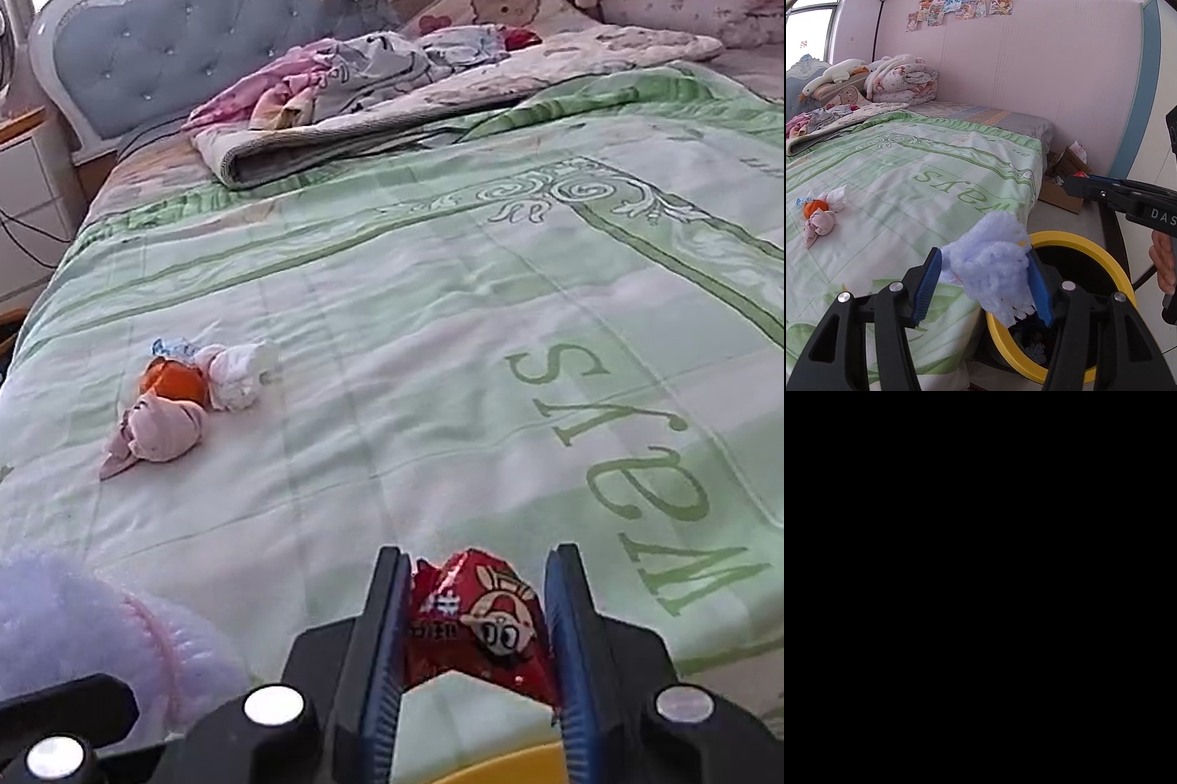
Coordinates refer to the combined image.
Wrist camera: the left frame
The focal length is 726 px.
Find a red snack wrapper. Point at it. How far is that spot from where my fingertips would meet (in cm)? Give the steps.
Where the fingertips would meet: pixel (487, 583), depth ≈ 12.9 cm
Red snack wrapper: pixel (475, 621), depth ≈ 11.1 cm
Ahead = object depth − fingertip depth = 11.1 − 12.9 = -1.8 cm
Right of the fingertips ≈ -0.2 cm
Down from the fingertips ≈ 0.1 cm
Straight-line distance = √(ahead² + right² + down²) = √((-1.8)² + (-0.2)² + 0.1²) = 1.8 cm
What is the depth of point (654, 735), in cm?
7.5
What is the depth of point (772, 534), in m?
0.31
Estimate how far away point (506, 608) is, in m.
0.11
